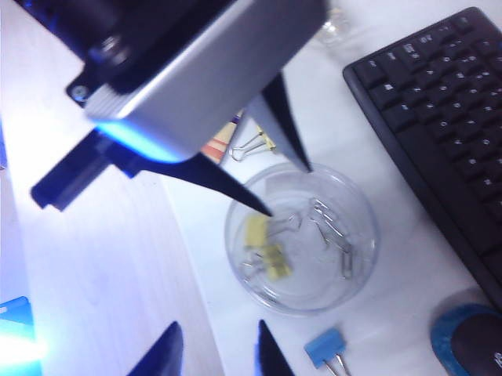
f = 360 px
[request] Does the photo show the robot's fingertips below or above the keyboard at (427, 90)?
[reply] In the photo, the robot's fingertips are below the keyboard at (427, 90).
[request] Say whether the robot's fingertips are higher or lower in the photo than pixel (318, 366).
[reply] The robot's fingertips are higher in the photo.
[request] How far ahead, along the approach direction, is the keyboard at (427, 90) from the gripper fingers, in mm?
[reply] To be level with the keyboard at (427, 90), the gripper must still advance 249 millimetres.
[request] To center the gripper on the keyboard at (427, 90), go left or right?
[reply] To line up with the keyboard at (427, 90), the gripper must shift right.
